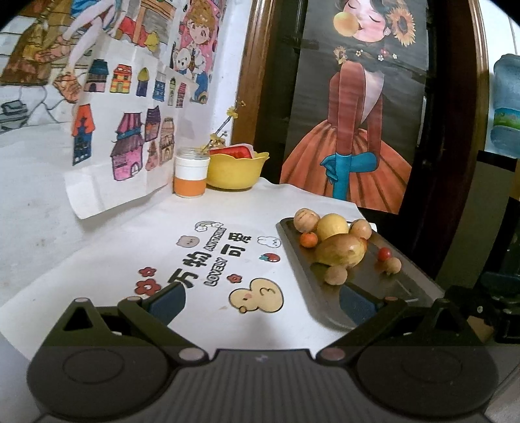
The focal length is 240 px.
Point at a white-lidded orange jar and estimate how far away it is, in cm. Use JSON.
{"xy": [192, 163], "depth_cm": 51.0}
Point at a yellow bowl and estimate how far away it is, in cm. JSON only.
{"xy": [228, 172], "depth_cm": 59.5}
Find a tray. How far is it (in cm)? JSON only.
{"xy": [418, 294], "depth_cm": 28.6}
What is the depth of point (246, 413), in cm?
3.9
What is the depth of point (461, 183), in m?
0.71
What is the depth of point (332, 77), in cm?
83.3
